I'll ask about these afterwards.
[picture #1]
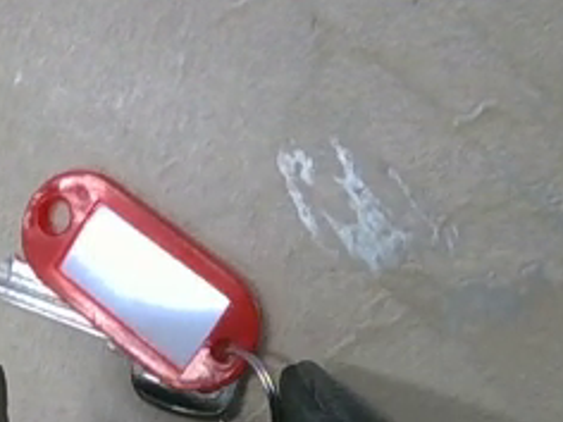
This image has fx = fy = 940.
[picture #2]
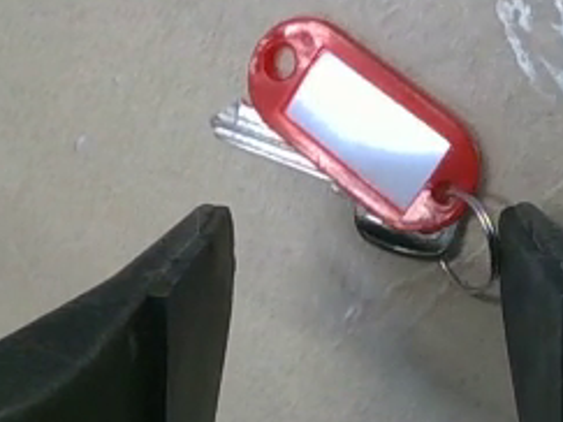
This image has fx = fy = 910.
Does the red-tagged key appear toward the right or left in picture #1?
Left.
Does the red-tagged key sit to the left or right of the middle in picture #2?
Right.
